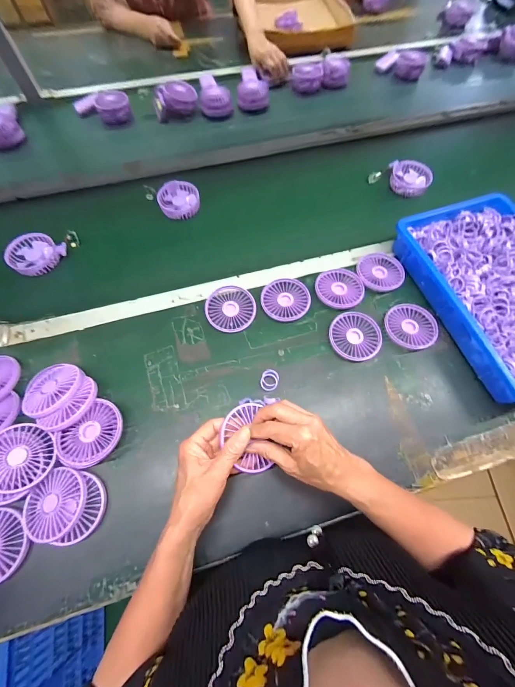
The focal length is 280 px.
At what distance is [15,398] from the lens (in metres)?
0.430

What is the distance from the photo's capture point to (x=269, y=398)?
0.448 m

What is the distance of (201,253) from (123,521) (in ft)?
2.388

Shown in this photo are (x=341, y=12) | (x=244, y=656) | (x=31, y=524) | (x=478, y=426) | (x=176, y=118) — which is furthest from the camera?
(x=341, y=12)

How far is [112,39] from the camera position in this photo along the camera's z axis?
3.206ft

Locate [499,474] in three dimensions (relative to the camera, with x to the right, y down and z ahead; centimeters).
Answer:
(63.9, 34.7, 74.8)

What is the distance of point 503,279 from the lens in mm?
476

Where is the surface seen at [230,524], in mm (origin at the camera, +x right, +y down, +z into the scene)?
(-37, 250, 392)

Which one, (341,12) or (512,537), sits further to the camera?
(341,12)

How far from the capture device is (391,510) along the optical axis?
31.6cm

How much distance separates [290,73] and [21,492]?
1.174m

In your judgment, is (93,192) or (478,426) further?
(93,192)

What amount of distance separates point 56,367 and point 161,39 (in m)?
1.101

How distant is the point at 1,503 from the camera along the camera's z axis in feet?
1.213

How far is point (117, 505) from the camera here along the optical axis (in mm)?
395

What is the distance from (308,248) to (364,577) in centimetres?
81.4

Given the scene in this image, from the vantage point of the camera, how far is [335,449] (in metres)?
0.334

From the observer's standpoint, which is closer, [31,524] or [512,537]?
[31,524]

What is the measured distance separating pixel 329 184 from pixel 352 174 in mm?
64

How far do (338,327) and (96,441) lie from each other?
413 mm

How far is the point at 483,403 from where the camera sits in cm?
45.9

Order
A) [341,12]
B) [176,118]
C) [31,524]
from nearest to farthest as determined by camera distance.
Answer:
1. [31,524]
2. [176,118]
3. [341,12]

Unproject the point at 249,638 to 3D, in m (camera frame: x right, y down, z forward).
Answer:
(-0.006, 0.217, 0.208)
